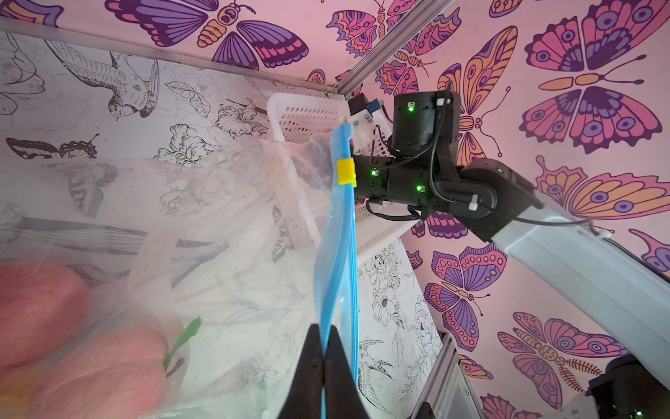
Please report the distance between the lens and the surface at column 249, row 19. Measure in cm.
39.4 centimeters
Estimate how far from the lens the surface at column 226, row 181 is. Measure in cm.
36.2 centimeters
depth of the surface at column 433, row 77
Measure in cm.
56.3 centimeters
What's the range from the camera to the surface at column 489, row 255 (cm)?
56.5 centimeters
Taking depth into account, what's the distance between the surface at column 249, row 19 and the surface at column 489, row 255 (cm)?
68.4 centimeters
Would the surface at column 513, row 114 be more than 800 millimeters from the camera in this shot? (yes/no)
no
